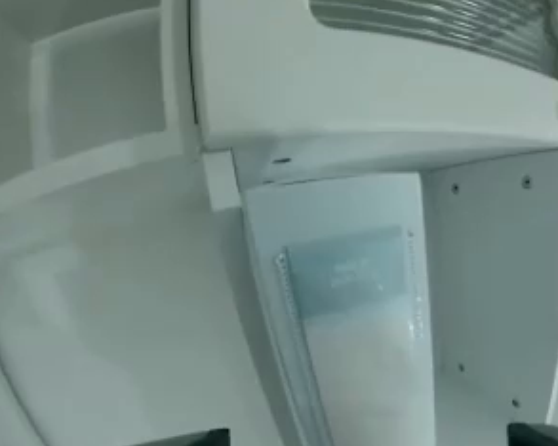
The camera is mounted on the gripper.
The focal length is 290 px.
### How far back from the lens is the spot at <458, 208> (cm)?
Roughly 38.3 cm

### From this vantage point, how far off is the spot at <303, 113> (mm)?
Roughly 151 mm

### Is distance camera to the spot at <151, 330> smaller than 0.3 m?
No

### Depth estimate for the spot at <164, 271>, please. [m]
Roughly 0.403 m

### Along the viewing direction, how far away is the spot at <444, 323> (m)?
Roughly 0.436 m

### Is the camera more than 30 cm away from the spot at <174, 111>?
No

